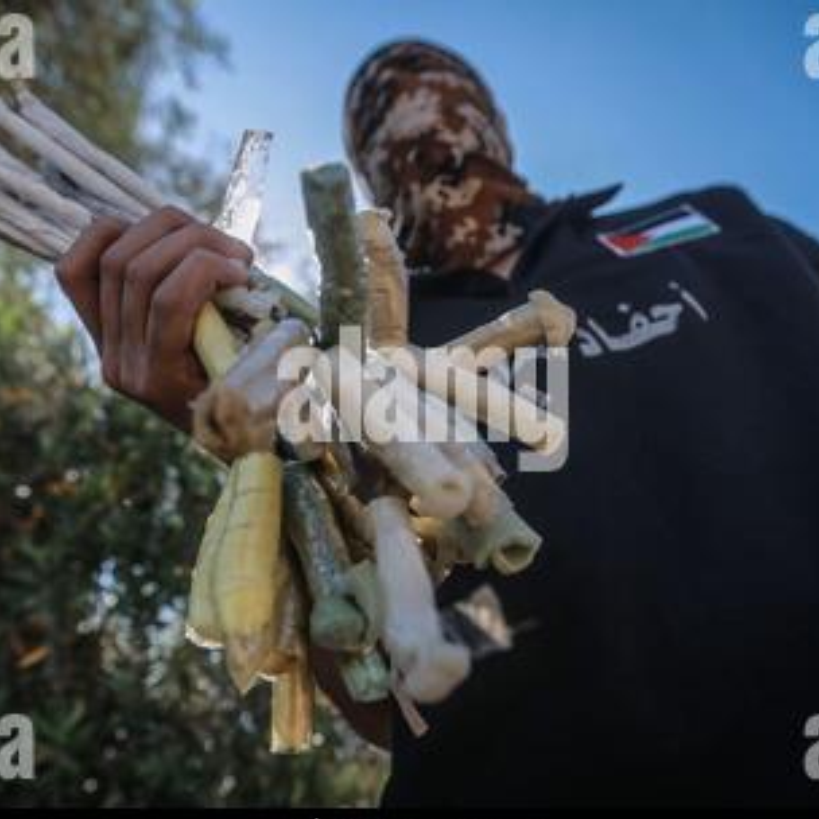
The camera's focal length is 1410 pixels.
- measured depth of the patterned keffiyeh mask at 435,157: 1.4 m.
